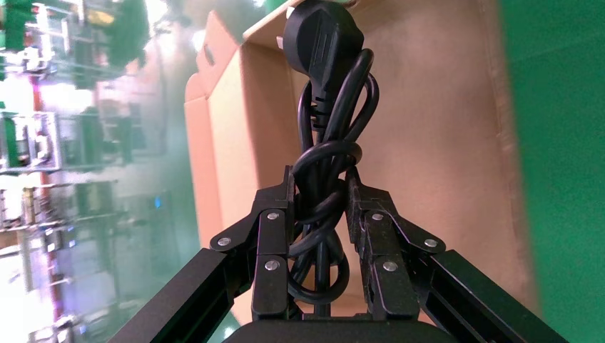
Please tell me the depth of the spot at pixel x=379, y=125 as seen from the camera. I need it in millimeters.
257 mm.
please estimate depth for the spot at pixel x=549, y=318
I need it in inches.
7.4 in.
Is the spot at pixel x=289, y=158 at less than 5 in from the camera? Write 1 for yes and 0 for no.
0
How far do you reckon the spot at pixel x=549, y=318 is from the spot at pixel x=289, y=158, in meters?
0.233 m.
